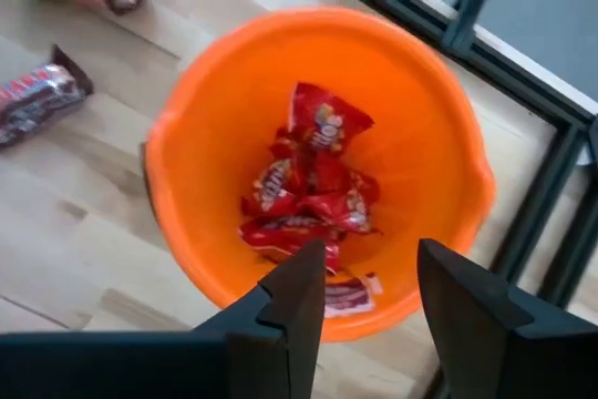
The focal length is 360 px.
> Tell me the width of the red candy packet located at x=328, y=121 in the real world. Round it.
5 centimeters.
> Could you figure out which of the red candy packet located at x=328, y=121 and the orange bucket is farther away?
The red candy packet.
